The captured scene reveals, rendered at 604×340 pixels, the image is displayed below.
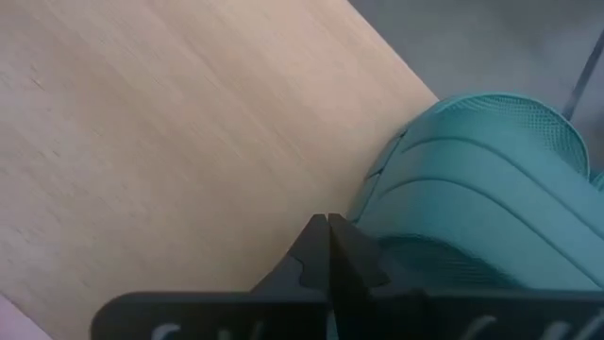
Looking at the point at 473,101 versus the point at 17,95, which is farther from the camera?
the point at 473,101

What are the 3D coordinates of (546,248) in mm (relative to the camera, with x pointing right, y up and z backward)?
(78, -24, -95)

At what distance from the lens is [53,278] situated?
0.091m

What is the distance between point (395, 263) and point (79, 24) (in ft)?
0.441

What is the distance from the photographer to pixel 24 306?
0.088 metres

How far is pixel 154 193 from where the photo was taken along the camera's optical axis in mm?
107

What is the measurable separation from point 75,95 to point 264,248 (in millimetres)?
85

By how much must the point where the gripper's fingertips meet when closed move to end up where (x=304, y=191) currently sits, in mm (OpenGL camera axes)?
(-9, 10, -19)

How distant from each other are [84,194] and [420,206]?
108mm

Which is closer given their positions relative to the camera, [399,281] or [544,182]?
[399,281]

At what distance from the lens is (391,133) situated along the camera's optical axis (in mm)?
153

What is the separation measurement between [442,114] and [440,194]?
0.151ft

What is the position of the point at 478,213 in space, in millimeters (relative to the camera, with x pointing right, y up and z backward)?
(55, -13, -93)

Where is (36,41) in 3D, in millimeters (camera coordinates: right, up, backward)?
(-91, 45, -105)

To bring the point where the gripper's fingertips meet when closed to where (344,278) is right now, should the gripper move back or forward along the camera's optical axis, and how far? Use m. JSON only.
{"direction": "back", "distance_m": 0.034}

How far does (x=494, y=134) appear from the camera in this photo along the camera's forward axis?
0.114 meters

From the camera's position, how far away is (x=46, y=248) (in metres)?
0.093

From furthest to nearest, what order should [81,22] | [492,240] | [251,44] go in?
[251,44], [81,22], [492,240]

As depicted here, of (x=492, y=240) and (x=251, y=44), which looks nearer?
(x=492, y=240)

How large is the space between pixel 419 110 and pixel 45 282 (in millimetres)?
171

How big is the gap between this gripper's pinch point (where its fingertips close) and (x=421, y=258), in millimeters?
32

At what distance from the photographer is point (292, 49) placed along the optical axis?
14.3 centimetres

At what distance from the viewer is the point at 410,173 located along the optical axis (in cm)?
10.9

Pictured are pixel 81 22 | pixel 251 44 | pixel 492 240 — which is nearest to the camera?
pixel 492 240

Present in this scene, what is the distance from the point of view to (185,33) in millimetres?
126

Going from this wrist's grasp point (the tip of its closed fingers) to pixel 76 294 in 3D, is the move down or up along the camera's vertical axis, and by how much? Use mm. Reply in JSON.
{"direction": "down", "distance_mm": 19}
